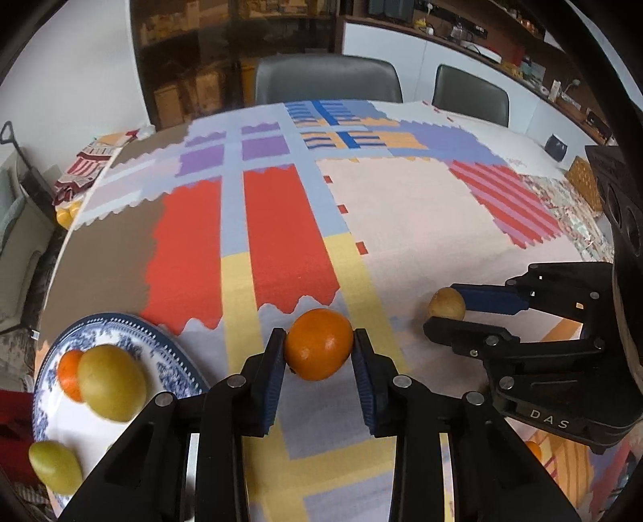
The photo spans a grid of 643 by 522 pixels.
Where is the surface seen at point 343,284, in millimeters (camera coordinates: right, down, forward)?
(18, 8, 180)

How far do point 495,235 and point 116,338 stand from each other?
14.59 inches

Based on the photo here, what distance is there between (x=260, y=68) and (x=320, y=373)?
56.5 centimetres

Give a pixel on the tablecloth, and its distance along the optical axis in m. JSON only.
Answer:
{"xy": [422, 224], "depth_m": 0.221}

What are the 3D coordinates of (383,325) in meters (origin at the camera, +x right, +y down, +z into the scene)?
(0.045, 0.036, 0.163)

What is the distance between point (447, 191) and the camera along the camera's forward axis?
0.259 metres

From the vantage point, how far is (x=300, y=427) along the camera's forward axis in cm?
12.4

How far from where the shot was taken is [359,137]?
12.65 inches

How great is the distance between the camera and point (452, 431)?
61 millimetres

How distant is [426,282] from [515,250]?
14.3cm

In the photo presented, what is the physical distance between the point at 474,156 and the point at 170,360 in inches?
19.53

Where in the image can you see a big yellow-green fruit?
[111,383]

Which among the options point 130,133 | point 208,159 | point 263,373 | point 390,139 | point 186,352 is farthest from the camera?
point 130,133

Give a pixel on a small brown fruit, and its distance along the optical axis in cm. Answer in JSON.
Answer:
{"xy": [445, 303], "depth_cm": 13.6}

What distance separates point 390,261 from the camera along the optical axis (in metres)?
0.194

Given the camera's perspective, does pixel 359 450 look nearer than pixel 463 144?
Yes

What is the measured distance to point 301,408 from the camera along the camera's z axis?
0.429ft

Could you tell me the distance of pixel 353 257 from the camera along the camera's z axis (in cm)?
19.4

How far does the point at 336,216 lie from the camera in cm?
22.0

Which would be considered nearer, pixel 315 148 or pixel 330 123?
pixel 315 148

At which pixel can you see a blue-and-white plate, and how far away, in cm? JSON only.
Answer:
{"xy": [168, 353], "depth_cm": 13.0}
